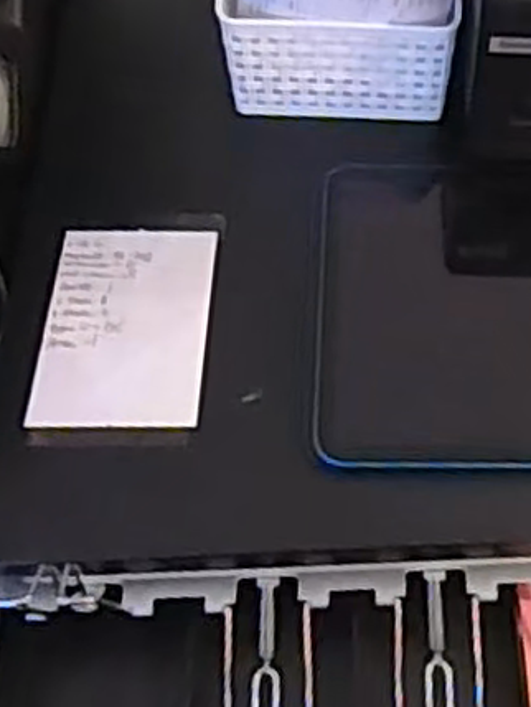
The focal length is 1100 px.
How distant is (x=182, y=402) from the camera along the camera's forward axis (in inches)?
21.11

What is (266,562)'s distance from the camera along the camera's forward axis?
21.04 inches

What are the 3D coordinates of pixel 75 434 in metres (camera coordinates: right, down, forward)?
(-0.088, 0.036, 0.537)

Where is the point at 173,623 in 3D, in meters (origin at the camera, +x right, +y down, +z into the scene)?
(-0.040, 0.121, 0.524)

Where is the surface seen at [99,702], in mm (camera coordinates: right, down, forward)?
(-71, 153, 520)

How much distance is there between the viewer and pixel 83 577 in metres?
0.52

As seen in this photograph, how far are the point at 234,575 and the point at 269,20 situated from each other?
28.4 centimetres

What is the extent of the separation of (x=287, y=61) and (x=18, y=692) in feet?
1.11

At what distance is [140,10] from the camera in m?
0.80

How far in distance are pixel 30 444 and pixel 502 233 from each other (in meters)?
0.31

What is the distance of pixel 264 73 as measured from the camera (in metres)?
0.60

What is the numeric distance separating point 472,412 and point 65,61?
1.230 feet

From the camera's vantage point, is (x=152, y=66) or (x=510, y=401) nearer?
(x=510, y=401)

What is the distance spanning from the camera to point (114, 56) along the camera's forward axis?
0.80 metres

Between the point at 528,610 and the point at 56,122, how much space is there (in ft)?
1.54

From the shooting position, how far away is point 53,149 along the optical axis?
78.4 centimetres

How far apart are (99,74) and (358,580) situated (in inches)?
17.55

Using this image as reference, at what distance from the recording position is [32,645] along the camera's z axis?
0.52 metres

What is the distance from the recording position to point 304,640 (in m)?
0.52
